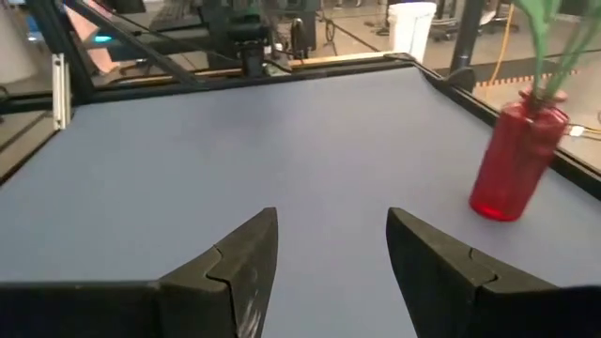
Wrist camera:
Where in the image do you see the red vase, and how far from the camera (in cm)?

<516, 161>, 27.6 cm

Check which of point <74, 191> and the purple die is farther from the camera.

can't see any purple die

